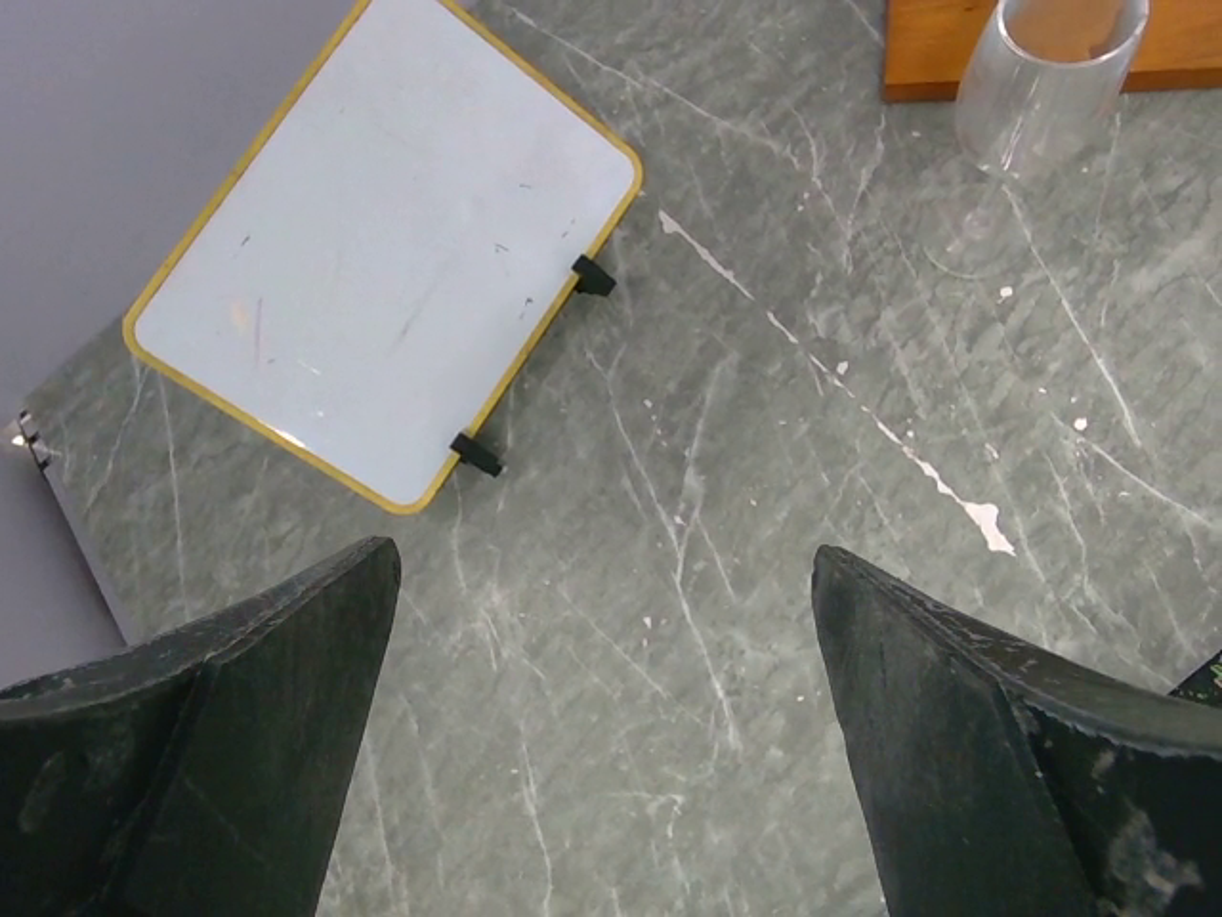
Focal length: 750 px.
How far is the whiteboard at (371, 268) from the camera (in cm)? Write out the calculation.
Physical size ≈ 29.5 cm
Endpoints: (263, 430), (515, 56)
Apparent size = √((515 - 263)² + (430 - 56)²) = 451 px
Distance from the camera = focal length · physical size / apparent size = 750 · 29.5 / 451 = 49.1 cm
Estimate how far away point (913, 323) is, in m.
0.479
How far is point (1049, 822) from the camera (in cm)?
6.7
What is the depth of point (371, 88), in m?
0.471
